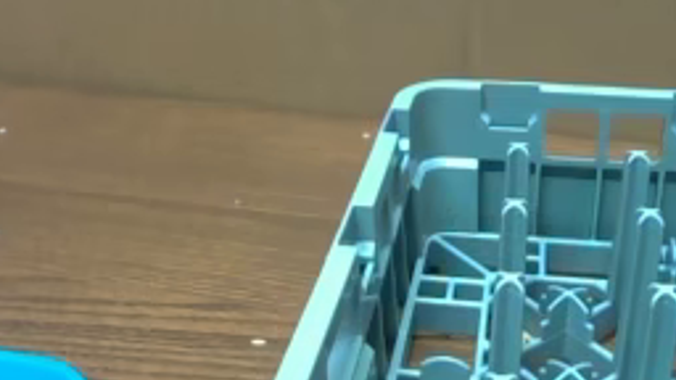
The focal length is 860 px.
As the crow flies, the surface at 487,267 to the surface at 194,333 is 0.151 meters.
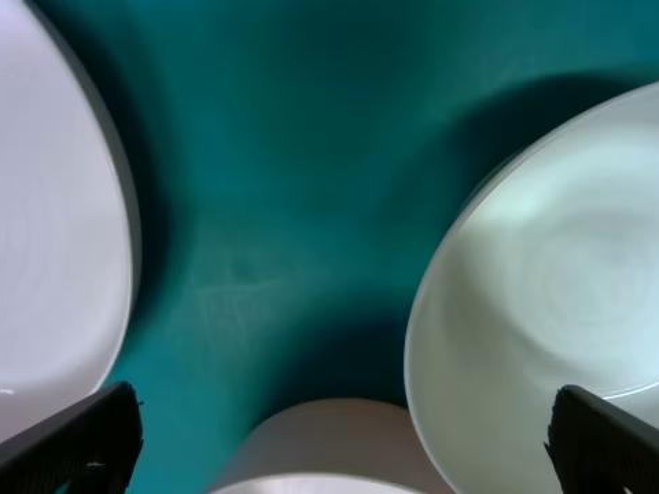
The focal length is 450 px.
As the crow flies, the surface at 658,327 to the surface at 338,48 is 0.133 meters.
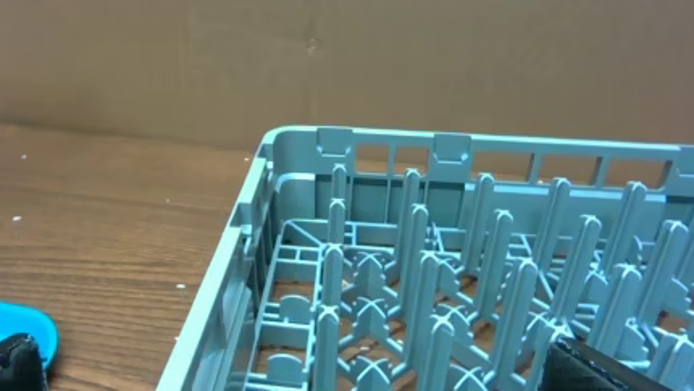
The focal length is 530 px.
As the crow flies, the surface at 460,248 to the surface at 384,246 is 0.064 meters.
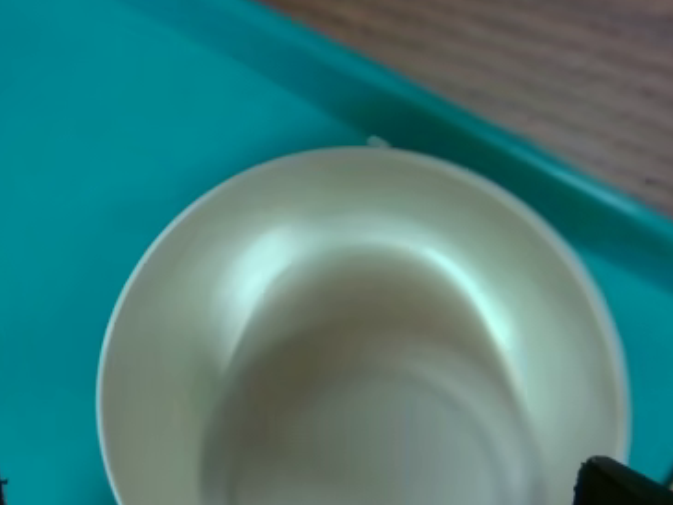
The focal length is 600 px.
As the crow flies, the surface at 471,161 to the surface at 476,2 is 0.046 meters.
